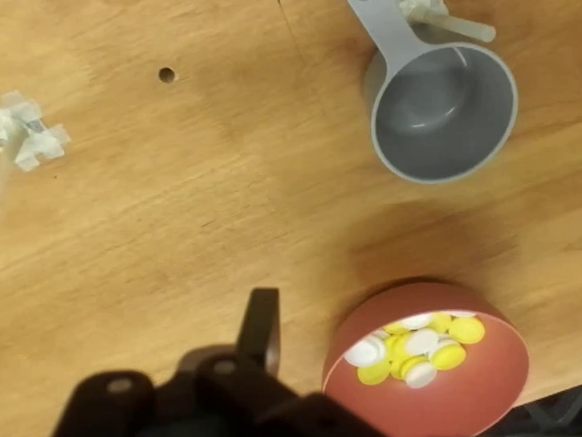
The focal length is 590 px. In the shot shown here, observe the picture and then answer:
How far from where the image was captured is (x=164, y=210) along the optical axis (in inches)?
16.65

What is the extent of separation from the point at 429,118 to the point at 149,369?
1.032ft

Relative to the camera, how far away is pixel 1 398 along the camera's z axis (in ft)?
1.686

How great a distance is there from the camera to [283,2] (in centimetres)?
35.0

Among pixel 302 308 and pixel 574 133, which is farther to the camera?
pixel 302 308

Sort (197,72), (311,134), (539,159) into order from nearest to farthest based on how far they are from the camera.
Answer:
(197,72), (311,134), (539,159)

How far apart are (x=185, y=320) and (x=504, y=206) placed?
0.884ft

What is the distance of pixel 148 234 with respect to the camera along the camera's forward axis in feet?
1.421

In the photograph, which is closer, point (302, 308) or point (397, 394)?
point (302, 308)

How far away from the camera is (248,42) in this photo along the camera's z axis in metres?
0.362

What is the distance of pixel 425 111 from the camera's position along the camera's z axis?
392 mm

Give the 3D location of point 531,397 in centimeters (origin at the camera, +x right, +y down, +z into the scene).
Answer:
(24.5, 18.3, 58.4)

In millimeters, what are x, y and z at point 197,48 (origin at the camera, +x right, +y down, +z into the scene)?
(-56, -102, 361)

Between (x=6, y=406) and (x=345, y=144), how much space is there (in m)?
0.374

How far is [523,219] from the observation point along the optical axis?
45.6 centimetres

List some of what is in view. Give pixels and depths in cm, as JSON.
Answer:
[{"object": "translucent stick", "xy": [462, 26], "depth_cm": 29.0}]

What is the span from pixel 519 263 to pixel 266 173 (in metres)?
0.228

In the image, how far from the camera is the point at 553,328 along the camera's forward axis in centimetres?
52.8
